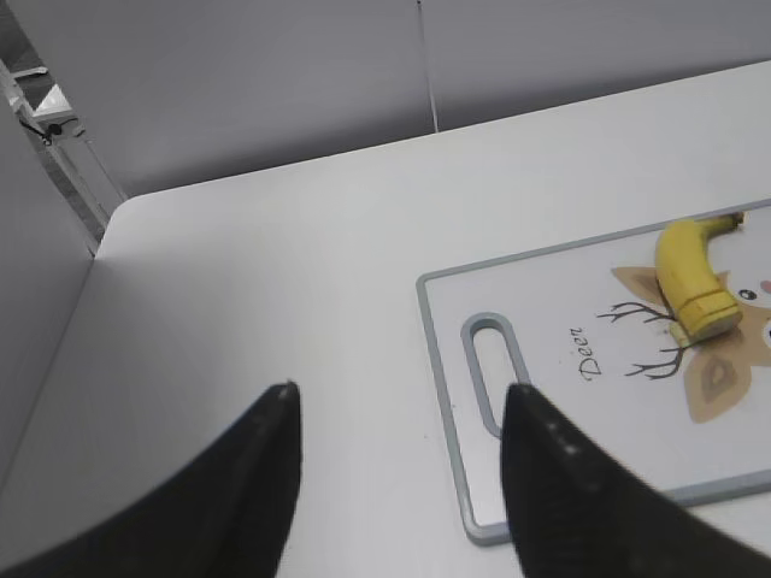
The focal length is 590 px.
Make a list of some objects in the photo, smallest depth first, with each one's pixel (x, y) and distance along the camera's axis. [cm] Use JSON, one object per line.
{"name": "yellow banana", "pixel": [702, 308], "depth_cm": 40.8}
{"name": "white cutting board", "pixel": [581, 316], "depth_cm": 45.7}

